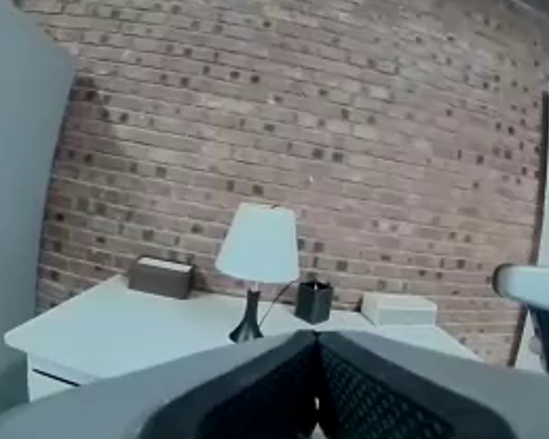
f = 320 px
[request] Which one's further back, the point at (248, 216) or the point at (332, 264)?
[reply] the point at (332, 264)
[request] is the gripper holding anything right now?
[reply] no, nothing that can be seen
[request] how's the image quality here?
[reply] it's a bit blurry and low-res, with soft detail throughout.
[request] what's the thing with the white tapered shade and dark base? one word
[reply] lamp
